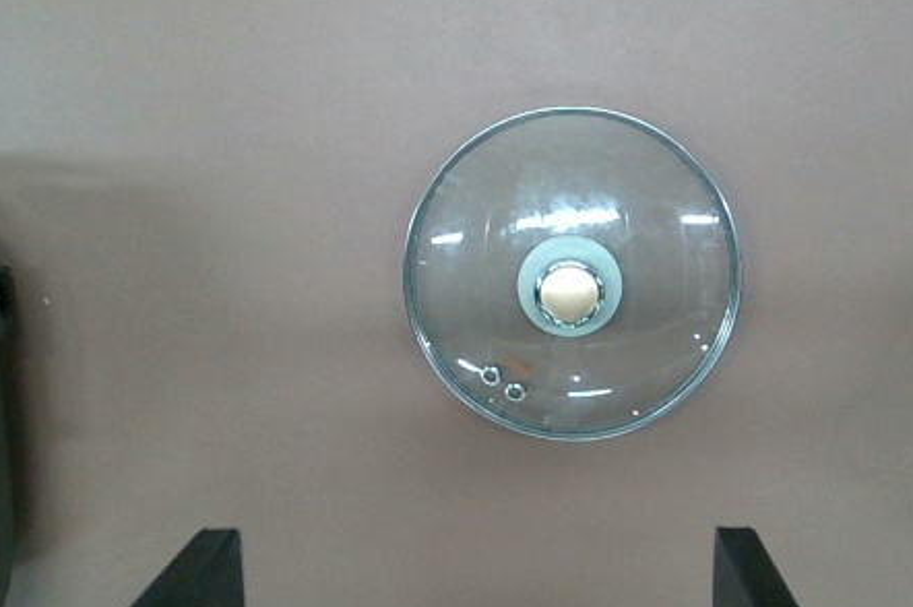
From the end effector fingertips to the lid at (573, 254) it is 40.4 centimetres.
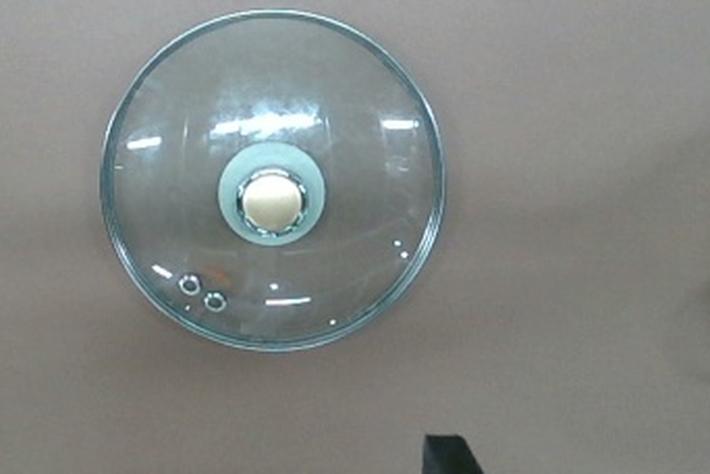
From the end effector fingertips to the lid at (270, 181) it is 38.6 centimetres.
